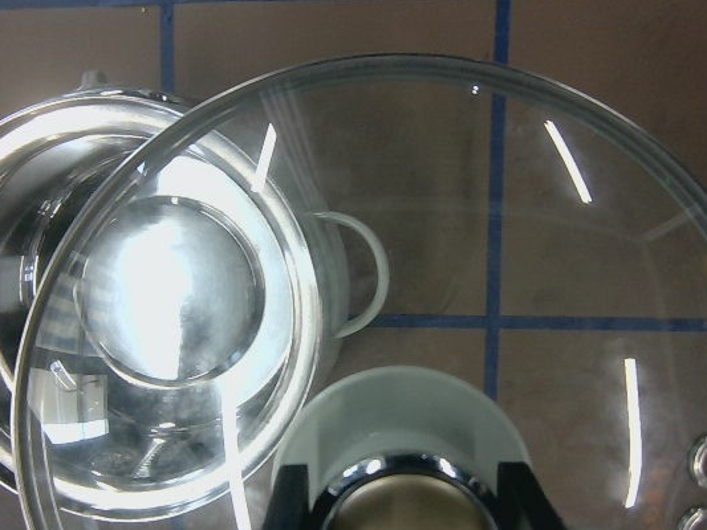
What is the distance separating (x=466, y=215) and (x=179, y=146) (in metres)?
0.282

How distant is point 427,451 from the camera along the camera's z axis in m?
0.142

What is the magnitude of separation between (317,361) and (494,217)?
0.188 meters

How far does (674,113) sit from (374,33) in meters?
0.218

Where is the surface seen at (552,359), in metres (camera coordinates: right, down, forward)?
(0.147, 0.070, 0.452)

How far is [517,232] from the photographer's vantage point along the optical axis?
445mm

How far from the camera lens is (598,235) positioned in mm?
383

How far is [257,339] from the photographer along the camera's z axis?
36.8 centimetres

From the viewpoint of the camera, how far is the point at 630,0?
421 mm

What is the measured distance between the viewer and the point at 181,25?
44.9 cm

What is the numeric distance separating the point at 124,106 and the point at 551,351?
13.04 inches

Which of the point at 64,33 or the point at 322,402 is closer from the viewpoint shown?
the point at 322,402

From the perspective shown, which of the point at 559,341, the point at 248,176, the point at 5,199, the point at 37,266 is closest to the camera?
the point at 248,176

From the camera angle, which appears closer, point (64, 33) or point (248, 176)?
point (248, 176)

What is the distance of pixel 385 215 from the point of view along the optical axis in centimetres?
41.3

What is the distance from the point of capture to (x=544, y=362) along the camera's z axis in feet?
1.487

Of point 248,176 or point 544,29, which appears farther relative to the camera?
point 544,29

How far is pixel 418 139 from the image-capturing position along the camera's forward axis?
383mm

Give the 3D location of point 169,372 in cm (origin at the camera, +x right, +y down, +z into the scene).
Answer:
(-10.9, 6.4, 36.5)

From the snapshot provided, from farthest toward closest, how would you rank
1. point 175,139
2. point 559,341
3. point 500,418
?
point 559,341, point 175,139, point 500,418

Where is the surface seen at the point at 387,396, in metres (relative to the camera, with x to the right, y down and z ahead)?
(0.009, 0.035, 0.162)

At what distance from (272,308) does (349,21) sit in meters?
0.219

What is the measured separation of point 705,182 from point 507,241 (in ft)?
0.472
